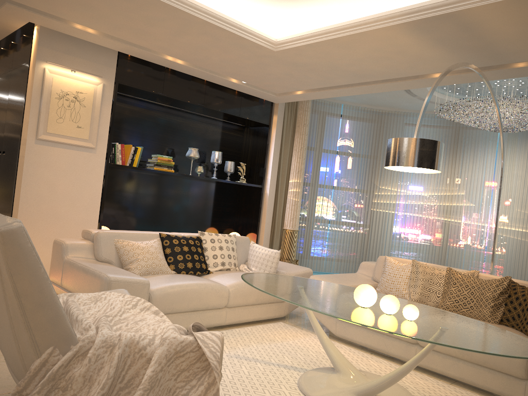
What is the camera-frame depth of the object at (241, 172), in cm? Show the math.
Opposite edges: (242, 162), (241, 182)
True size parallel to the image plane ≈ 29.7 cm
Size in pixels = √((242 - 241)² + (182 - 162)²) = 20 px
Focal length ≈ 460 px
Distance from the camera = focal length · true size / size in pixels = 460 · 29.7 / 20 = 683.1 cm
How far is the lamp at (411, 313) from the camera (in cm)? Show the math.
Opposite edges: (411, 304), (411, 320)
True size parallel to the image plane ≈ 9.7 cm
Size in pixels = 320 - 304 = 16 px
Distance from the camera = focal length · true size / size in pixels = 460 · 9.7 / 16 = 278.9 cm
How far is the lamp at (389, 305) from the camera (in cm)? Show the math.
Opposite edges: (379, 304), (400, 304)
True size parallel to the image plane ≈ 12.2 cm
Size in pixels = 400 - 379 = 21 px
Distance from the camera = focal length · true size / size in pixels = 460 · 12.2 / 21 = 267.2 cm
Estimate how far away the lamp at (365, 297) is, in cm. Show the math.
Opposite edges: (353, 296), (377, 296)
True size parallel to the image plane ≈ 14.9 cm
Size in pixels = 377 - 353 = 24 px
Distance from the camera = focal length · true size / size in pixels = 460 · 14.9 / 24 = 285.6 cm
